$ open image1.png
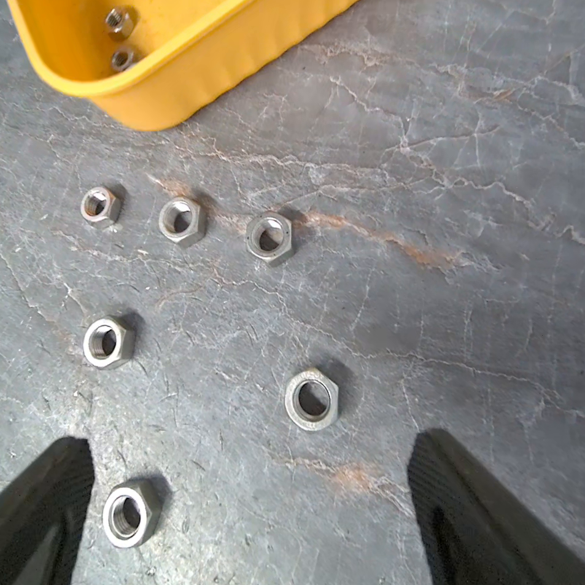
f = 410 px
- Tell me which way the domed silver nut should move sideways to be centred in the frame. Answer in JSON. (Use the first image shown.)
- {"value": "right"}
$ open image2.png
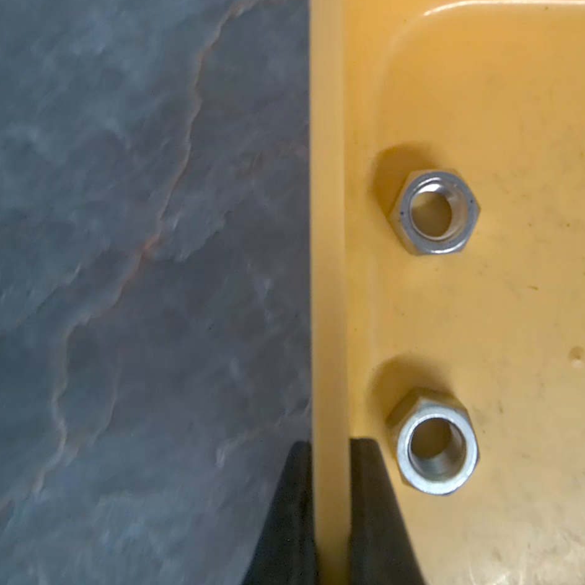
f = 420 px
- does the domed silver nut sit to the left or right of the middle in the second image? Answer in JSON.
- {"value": "right"}
